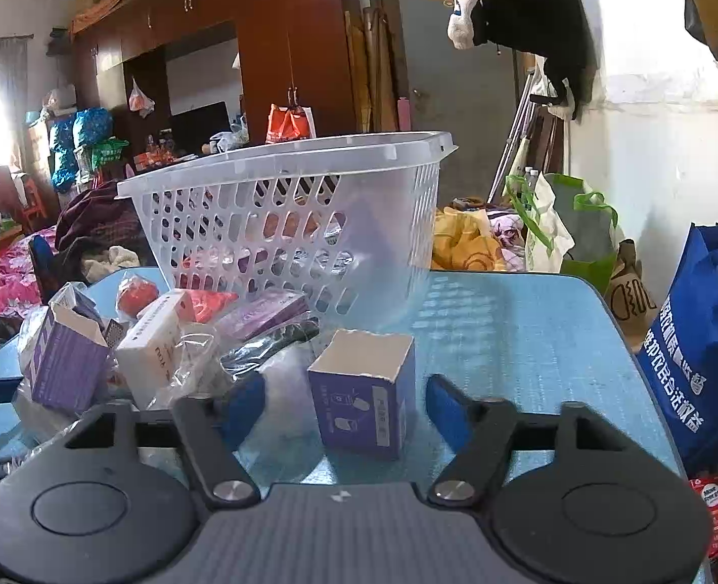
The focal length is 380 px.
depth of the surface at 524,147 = 1590 millimetres.
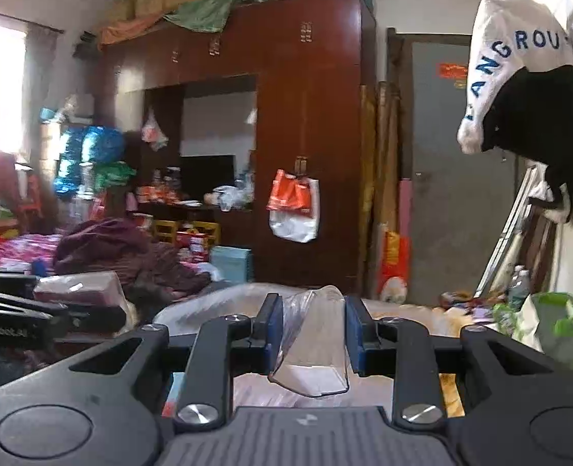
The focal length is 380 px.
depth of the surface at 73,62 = 3486 millimetres.
